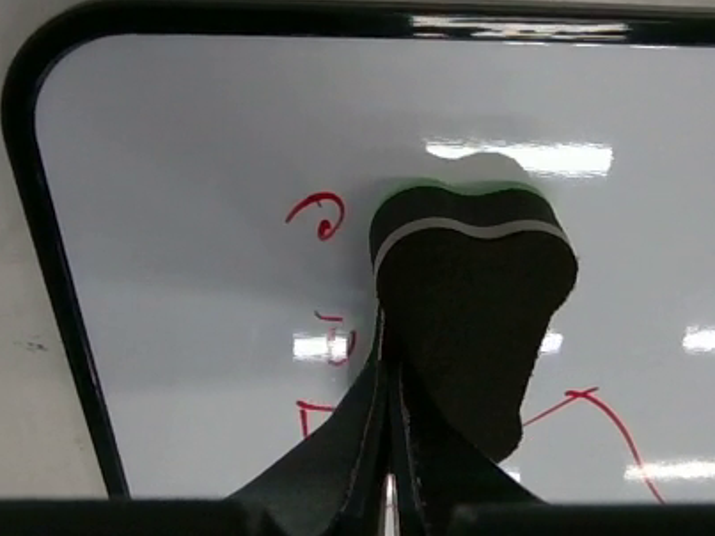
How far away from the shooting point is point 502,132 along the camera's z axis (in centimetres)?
13.4

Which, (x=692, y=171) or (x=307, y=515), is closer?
(x=307, y=515)

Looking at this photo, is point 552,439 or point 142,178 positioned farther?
point 552,439

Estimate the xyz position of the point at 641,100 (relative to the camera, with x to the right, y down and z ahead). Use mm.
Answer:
(55, -32, 132)

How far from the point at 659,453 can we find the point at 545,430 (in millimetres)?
40

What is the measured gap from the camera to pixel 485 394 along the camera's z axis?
0.144m

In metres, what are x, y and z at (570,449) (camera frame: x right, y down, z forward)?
(0.060, 0.051, 0.191)

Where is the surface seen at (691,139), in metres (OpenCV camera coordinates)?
(0.067, -0.026, 0.137)

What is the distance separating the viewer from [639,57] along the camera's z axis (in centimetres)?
12.8

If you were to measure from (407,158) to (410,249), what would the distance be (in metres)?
0.020

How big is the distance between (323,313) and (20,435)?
87 mm

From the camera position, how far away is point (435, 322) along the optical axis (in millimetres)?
134

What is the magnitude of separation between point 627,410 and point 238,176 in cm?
12.1

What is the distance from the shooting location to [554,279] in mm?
131

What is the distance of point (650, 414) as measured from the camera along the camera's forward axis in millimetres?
185

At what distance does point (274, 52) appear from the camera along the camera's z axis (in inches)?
4.90

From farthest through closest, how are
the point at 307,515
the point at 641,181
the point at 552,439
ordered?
the point at 552,439
the point at 641,181
the point at 307,515

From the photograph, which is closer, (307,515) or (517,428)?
(307,515)

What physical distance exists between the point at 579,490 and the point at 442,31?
0.144 m

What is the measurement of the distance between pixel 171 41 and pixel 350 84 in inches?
1.25

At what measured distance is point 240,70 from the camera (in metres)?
0.126

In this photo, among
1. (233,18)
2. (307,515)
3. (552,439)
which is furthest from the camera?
(552,439)

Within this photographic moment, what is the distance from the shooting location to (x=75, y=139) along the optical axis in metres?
0.133
